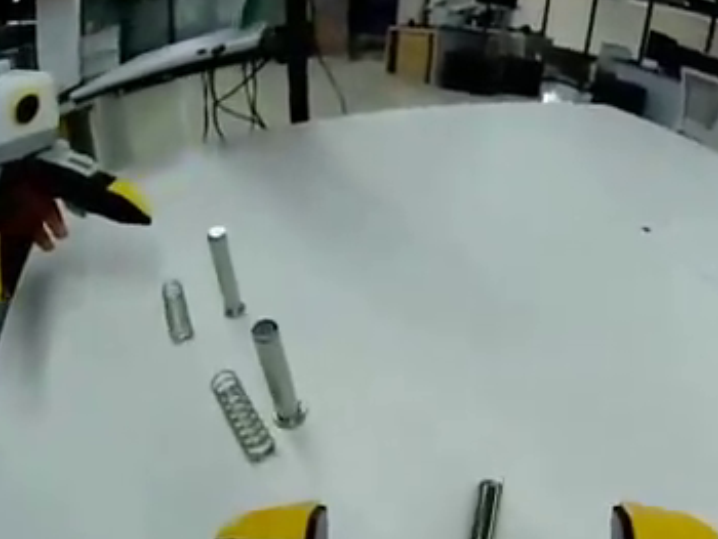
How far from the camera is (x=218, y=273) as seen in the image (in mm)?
254

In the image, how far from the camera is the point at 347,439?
0.629ft

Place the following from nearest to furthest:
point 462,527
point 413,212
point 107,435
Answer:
point 462,527
point 107,435
point 413,212

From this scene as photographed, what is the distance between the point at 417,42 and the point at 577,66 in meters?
1.888

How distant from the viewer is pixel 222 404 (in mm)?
210

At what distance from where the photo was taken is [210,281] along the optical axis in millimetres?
309

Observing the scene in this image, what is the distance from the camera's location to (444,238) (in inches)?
13.57

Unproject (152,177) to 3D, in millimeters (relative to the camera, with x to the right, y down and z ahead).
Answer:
(-275, -125, 521)

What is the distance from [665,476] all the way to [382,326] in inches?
7.03

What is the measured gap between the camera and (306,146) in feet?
1.847

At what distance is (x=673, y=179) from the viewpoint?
50.4 cm

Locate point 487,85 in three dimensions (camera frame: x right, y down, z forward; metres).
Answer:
(1.380, -2.193, 4.613)

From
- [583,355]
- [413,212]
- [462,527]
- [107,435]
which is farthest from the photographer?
[413,212]

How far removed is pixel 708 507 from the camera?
131 mm

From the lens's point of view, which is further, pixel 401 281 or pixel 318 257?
pixel 318 257

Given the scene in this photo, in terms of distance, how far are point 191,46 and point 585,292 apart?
0.541m

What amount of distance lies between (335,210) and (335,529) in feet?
0.947

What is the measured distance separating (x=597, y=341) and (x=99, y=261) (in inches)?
16.06

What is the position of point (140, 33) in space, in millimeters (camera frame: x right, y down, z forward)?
(-2723, -2804, 4144)

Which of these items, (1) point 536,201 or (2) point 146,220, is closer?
(2) point 146,220

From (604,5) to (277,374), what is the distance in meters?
5.693

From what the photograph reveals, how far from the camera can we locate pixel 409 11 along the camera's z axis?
4.946m

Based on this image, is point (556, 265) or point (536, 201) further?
point (536, 201)
